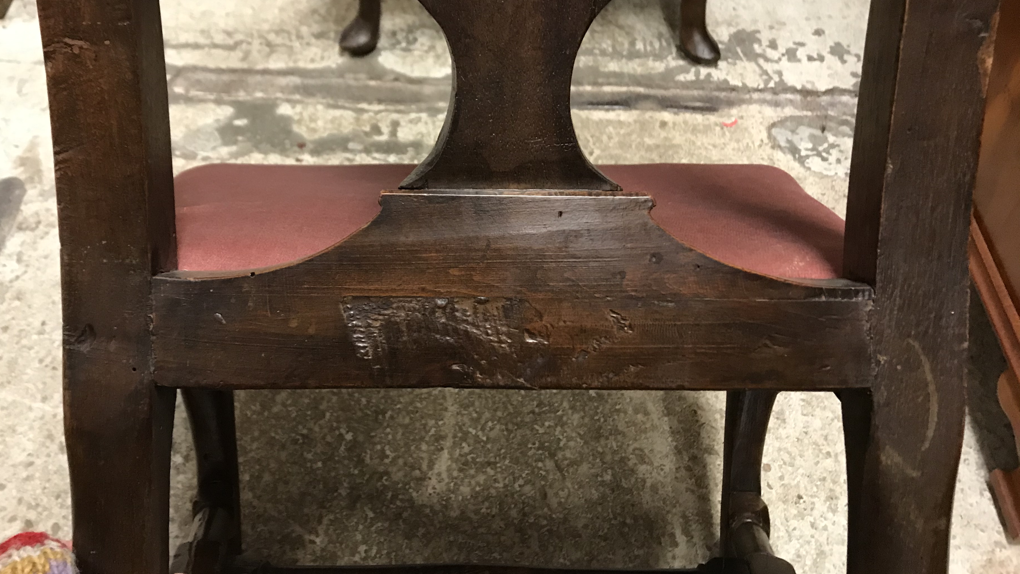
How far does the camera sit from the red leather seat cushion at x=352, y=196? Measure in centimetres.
66.0 cm
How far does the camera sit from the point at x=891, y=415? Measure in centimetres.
51.9 cm
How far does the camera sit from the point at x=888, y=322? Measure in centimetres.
51.4 cm
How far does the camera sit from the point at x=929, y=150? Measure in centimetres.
50.4 cm
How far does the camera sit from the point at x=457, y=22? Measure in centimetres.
49.5 cm
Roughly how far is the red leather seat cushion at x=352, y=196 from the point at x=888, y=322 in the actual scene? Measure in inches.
11.5 in
